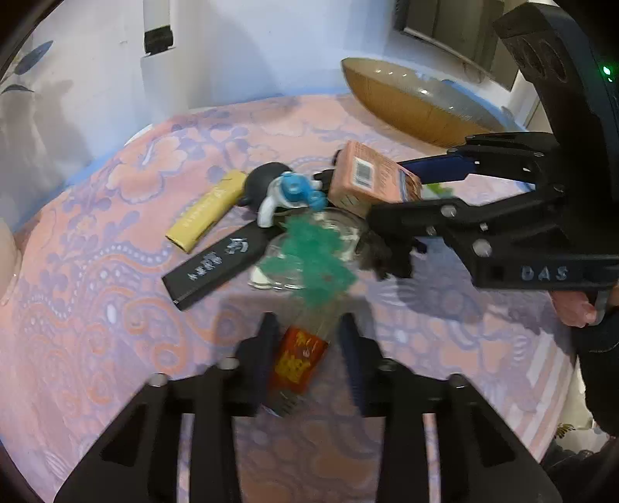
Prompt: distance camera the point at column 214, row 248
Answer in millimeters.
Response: roughly 137 millimeters

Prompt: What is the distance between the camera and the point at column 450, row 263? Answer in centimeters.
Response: roughly 16.2 centimeters

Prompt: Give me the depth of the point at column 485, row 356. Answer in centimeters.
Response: roughly 12.1 centimeters

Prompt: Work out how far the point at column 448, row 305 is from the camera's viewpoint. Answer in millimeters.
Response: roughly 142 millimeters

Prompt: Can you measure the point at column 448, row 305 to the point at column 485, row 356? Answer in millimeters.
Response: roughly 49 millimeters

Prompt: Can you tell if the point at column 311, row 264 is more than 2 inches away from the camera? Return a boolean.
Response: true

